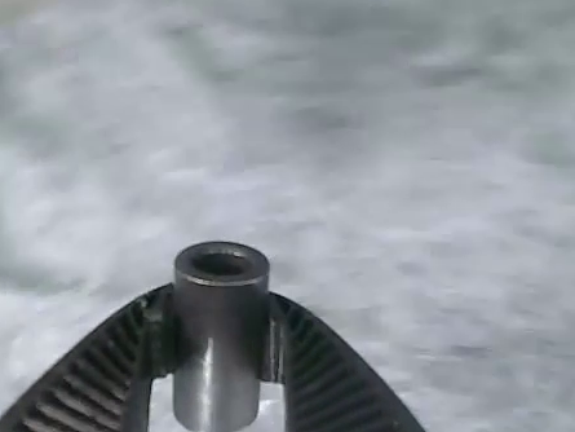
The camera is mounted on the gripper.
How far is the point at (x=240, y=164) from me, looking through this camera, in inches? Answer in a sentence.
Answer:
The camera sees the point at (x=240, y=164) at a depth of 6.4 in.
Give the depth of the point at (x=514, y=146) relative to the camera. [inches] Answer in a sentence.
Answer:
From the lens, the point at (x=514, y=146) is about 6.5 in away.
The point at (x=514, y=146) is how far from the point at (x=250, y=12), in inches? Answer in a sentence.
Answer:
The point at (x=250, y=12) and the point at (x=514, y=146) sit about 3.2 in from each other.
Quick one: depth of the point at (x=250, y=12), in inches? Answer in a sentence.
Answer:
The distance from the camera to the point at (x=250, y=12) is 5.7 in.
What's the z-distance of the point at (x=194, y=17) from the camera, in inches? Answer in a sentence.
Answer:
The point at (x=194, y=17) appears at a camera distance of 5.7 in.
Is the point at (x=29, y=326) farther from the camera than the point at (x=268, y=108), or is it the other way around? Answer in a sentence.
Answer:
When the point at (x=29, y=326) and the point at (x=268, y=108) are compared by camera distance, the farther is the point at (x=29, y=326).
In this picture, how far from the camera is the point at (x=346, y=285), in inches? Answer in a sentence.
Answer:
The distance from the camera to the point at (x=346, y=285) is 7.2 in.
